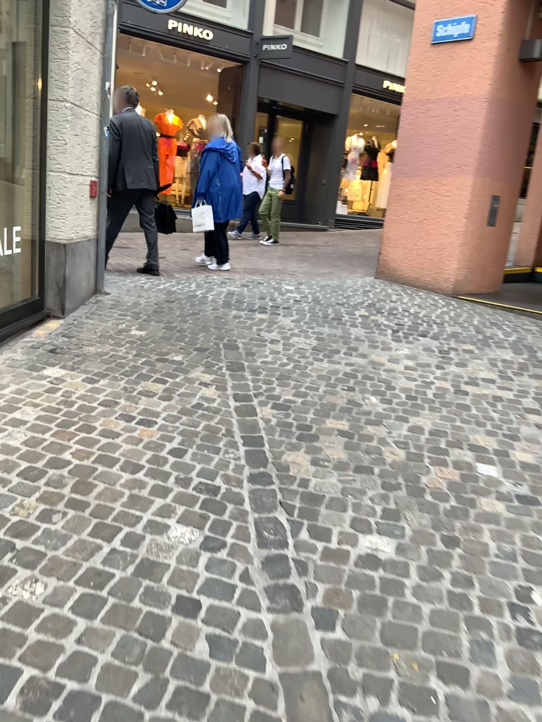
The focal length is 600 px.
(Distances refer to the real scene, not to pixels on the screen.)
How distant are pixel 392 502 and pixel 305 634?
823 millimetres

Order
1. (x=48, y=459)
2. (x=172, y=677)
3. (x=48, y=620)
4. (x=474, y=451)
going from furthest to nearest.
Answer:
(x=474, y=451)
(x=48, y=459)
(x=48, y=620)
(x=172, y=677)

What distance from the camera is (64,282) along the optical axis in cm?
423

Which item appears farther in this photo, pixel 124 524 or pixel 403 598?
pixel 124 524

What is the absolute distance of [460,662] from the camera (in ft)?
5.54

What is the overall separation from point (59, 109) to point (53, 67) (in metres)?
0.26

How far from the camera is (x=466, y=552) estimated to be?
7.09ft

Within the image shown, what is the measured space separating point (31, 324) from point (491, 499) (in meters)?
3.07

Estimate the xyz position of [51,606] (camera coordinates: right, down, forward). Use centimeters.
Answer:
(-62, 71, 170)

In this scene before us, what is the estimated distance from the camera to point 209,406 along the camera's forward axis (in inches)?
124

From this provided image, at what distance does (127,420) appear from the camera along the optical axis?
2861 mm

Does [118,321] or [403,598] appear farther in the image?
[118,321]

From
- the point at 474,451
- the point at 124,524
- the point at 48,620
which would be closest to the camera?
the point at 48,620

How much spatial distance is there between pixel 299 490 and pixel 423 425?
3.13ft

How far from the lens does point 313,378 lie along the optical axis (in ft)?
12.0

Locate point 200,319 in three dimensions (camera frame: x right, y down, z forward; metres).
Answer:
(-0.53, -0.26, 4.62)

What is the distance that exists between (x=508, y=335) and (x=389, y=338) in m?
1.03

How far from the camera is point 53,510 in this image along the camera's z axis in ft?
6.90

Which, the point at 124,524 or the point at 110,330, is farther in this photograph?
the point at 110,330

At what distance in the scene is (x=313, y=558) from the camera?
2082 mm

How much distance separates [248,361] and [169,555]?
1978 mm

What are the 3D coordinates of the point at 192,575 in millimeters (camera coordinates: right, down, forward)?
(-248, 706, 1920)

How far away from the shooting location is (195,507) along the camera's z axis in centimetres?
228
